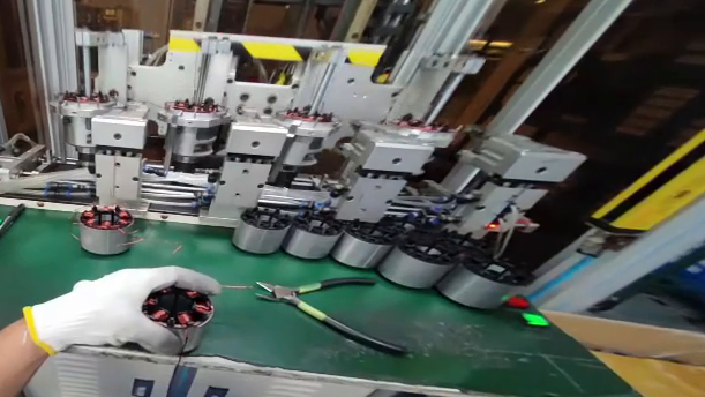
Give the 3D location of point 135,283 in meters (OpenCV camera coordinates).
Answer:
(-0.151, 0.082, 0.244)

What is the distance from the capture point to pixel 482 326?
480 mm

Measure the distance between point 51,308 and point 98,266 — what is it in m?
0.183

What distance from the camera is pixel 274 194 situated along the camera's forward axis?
529 mm

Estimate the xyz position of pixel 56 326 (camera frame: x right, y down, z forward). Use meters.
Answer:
(-0.186, 0.112, 0.184)

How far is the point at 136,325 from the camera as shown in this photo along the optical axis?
0.212 m

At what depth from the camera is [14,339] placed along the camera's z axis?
165mm

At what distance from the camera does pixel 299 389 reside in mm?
668

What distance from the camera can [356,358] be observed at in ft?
1.152

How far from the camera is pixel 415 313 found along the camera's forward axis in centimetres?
46.5

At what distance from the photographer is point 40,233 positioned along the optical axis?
36.2cm

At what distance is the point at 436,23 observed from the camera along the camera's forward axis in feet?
3.745

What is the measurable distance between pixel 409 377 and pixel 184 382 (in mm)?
516

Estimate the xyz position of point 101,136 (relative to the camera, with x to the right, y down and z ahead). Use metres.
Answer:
(-0.256, -0.107, 0.366)
